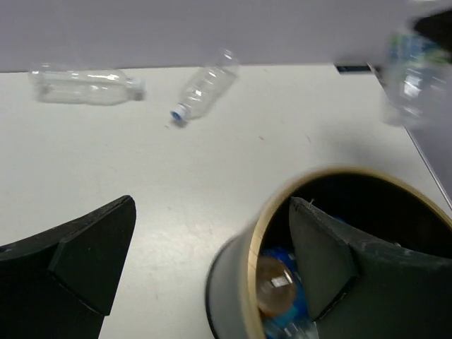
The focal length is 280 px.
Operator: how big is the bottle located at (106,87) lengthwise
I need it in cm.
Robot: Estimated 24.1 centimeters.
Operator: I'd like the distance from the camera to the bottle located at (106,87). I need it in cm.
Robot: 59.7 centimeters from the camera.
